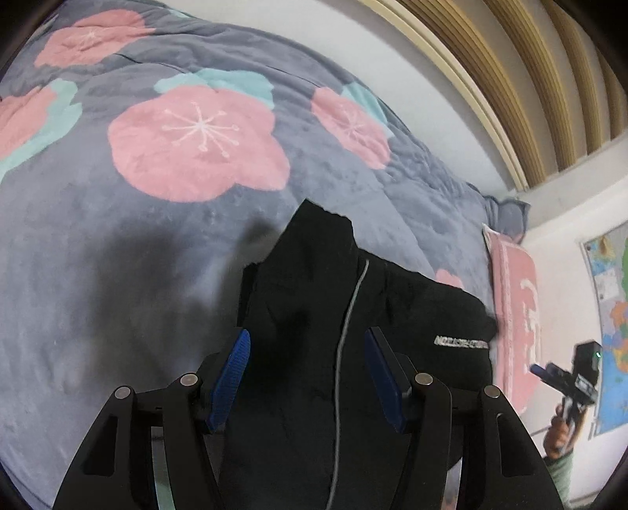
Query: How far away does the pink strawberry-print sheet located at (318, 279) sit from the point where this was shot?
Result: not found
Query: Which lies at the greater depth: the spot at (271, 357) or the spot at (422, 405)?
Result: the spot at (271, 357)
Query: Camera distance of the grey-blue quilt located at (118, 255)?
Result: around 6.4 inches
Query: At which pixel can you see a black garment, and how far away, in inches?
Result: (298, 392), 7.1 inches
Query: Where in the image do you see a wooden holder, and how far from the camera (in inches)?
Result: no wooden holder in view
